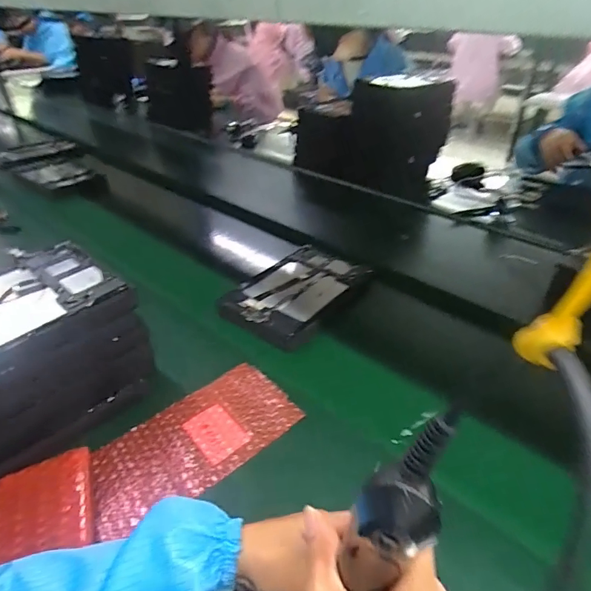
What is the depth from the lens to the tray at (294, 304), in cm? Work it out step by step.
Edge pixels: (218, 312), (371, 271)
Actual size across the line of sight ≈ 26.4 cm
Size in the image = √((371 − 218)² + (312 − 271)²) = 158 px
Focal length ≈ 430 px
Distance = focal length × actual size ÷ size in the image = 430 × 26.4 ÷ 158 = 71.8 cm
